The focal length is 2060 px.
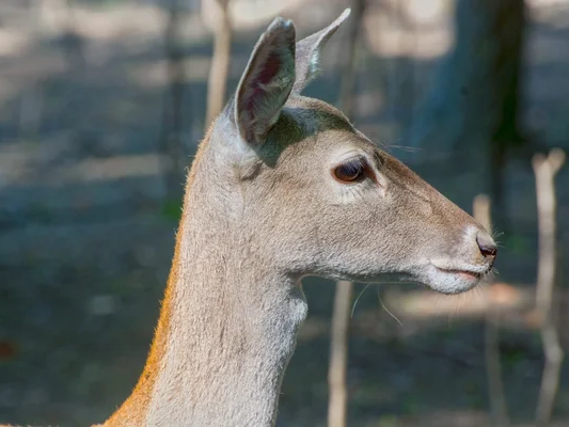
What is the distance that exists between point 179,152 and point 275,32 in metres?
18.9

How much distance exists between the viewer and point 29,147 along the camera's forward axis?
2967cm

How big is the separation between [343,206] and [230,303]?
499 millimetres

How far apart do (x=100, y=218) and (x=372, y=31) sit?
1476 cm

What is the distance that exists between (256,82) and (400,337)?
38.1 feet

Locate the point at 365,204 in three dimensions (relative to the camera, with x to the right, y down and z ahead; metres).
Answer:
(0.27, -0.03, 6.88)

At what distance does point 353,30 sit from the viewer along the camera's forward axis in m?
11.5

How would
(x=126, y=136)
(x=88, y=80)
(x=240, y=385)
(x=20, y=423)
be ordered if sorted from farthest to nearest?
(x=88, y=80), (x=126, y=136), (x=20, y=423), (x=240, y=385)

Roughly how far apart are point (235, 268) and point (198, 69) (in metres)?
32.6

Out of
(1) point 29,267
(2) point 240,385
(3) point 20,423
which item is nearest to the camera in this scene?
(2) point 240,385

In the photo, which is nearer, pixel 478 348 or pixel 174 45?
pixel 478 348

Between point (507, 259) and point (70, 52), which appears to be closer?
point (507, 259)

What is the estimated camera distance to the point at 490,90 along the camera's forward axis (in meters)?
23.5

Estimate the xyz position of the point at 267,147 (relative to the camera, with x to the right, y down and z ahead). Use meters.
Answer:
(-0.06, -0.22, 6.80)

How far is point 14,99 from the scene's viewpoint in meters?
36.0

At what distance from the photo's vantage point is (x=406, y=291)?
64.1ft

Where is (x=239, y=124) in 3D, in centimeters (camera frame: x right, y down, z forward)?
(-14, -29, 662)

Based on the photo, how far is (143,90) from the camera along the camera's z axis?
37.3 metres

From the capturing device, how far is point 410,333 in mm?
17953

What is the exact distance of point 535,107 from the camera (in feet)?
109

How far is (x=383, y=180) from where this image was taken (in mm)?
6961

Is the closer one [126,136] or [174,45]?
[174,45]

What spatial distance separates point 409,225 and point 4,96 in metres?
29.9
